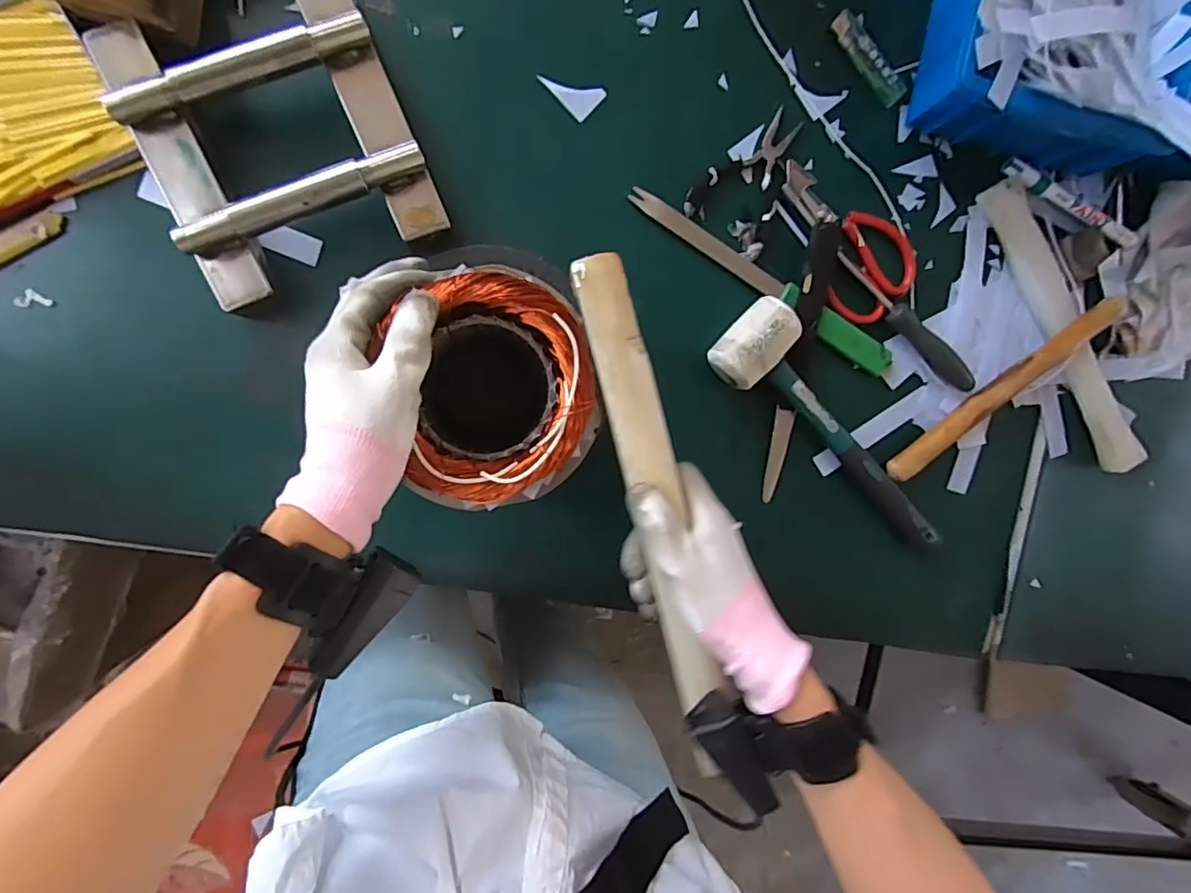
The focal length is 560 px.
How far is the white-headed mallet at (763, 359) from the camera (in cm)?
49.1
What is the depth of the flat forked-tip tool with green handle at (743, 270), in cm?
48.3
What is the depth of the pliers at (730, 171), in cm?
47.3
